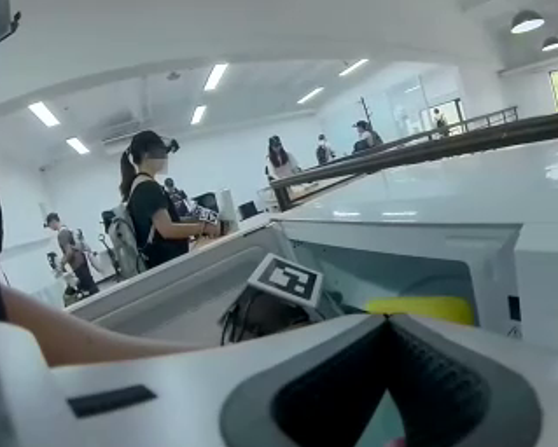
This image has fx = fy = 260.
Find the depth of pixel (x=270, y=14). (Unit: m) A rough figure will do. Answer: 2.32 m
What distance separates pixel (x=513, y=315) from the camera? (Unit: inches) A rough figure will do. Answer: 5 in
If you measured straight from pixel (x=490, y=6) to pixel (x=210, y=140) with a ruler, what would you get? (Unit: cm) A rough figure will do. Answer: 641 cm
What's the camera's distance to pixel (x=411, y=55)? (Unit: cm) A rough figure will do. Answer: 306 cm
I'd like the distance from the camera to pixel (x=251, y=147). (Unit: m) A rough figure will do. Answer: 5.86 m
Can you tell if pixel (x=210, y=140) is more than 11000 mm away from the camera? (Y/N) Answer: N
